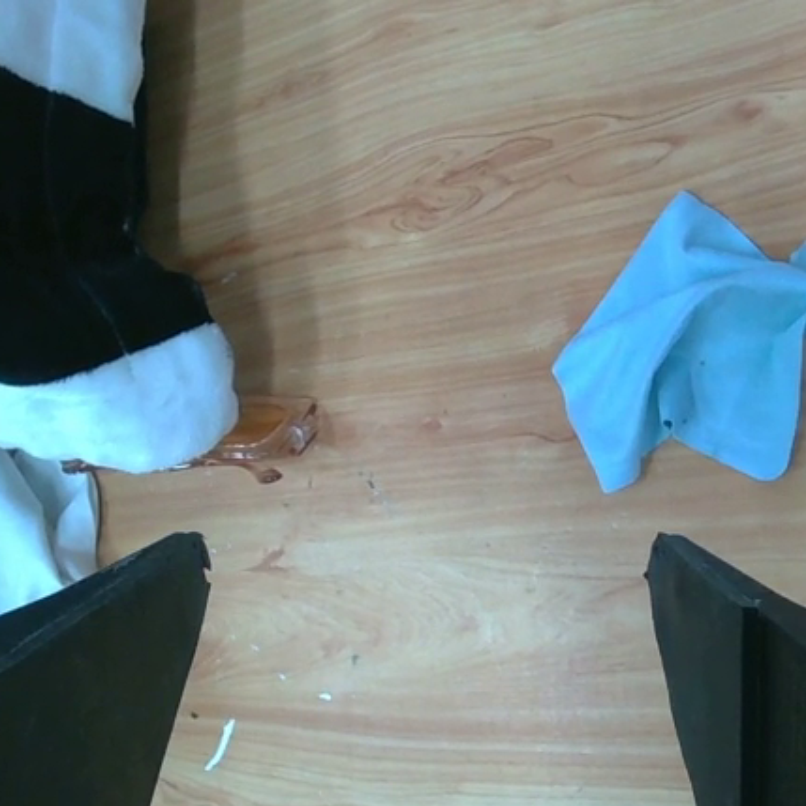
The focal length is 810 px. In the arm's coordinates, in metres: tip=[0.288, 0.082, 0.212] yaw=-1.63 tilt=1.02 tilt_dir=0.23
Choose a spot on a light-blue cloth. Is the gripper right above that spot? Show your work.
Light-blue cloth: pixel (677, 365)
Going straight down, the gripper lands at: (648, 535)
Gap right in the picture ≈ 0.016 m
Gap up in the picture ≈ 0.065 m
Picture right, in the arm's axes = (cos(yaw), sin(yaw)) = (cos(-1.63), sin(-1.63)) = (-0.059, -0.998)
Picture up, in the arm's axes = (-sin(yaw), cos(yaw)) = (0.998, -0.059)
Move = gap right × picture right + gap up × picture up = 0.016 × (-0.059, -0.998) + 0.065 × (0.998, -0.059) = (0.064, -0.020) m
New position = tip + move = (0.288, 0.082) + (0.064, -0.020) = (0.352, 0.062) m
Length of the move = √(0.064² + (-0.020)²) = 0.067 m
Lined up (within 0.02 m)? 0.067 ≥ 0.02, so no
